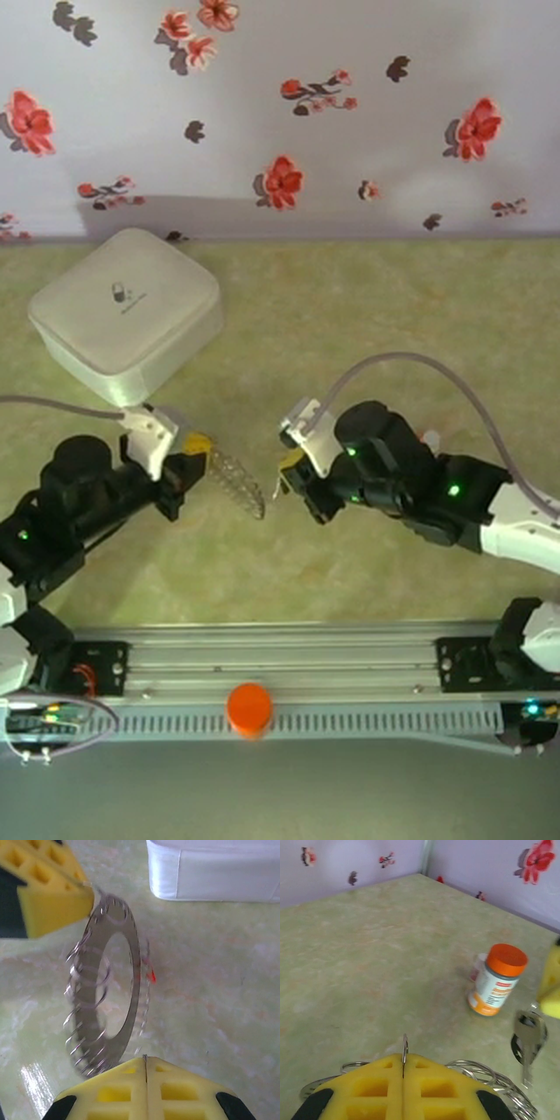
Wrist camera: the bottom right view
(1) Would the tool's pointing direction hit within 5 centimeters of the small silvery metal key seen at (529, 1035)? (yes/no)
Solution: no
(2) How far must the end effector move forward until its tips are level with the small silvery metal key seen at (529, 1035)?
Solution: approximately 48 millimeters
